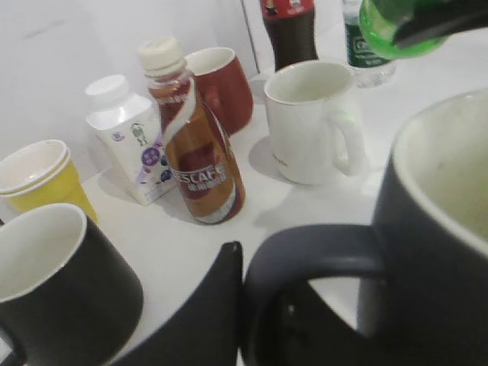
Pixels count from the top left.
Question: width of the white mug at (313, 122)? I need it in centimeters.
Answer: 8.5

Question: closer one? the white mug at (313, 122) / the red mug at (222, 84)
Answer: white mug

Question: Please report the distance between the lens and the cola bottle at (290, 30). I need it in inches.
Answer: 16.8

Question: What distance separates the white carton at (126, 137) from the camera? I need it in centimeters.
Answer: 35.3

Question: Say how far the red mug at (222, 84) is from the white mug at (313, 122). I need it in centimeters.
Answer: 15.3

